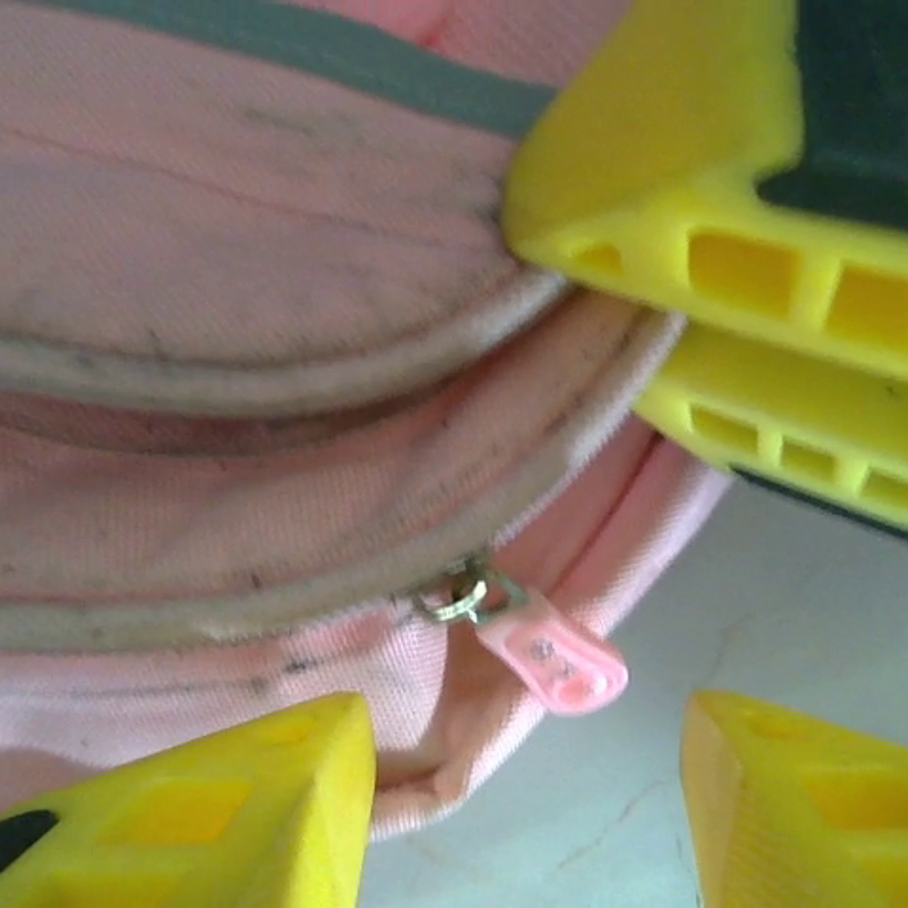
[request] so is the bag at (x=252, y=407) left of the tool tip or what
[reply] Yes
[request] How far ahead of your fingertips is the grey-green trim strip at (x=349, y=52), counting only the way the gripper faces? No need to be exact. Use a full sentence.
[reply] Looking down the gripper's axis, the fingertips are behind the grey-green trim strip at (x=349, y=52) by 0.04 metres.
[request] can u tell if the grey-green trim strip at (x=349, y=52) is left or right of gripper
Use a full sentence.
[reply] To center on the grey-green trim strip at (x=349, y=52), the arm must translate left.
